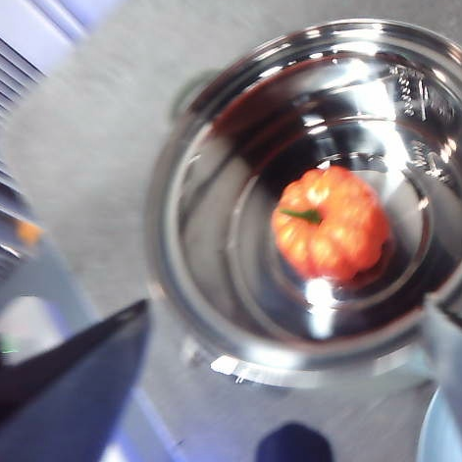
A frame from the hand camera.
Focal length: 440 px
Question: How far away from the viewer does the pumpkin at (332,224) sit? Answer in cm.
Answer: 28.9 centimetres.

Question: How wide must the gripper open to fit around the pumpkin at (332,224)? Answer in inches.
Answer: 3.0 inches.

